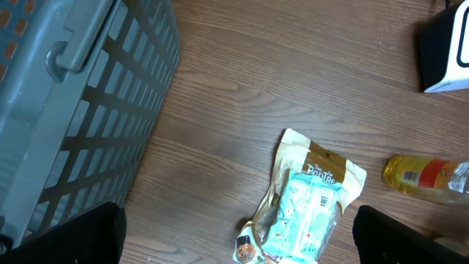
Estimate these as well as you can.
> If I wanted my jaws lined up with the grey slatted plastic basket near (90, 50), how far would I slide sideways (centimeters)? Just the number. Count left as positive.
8.5
> State the up/down offset of the grey slatted plastic basket from the gripper's pointing line in the gripper frame. Report lengths in centimeters. Just the number. Use signs: + is down.
-5.4
> Measure the sideways offset of the yellow bottle from the jaws. Report lengths in centimeters. Just the number. Count left as positive.
-25.6
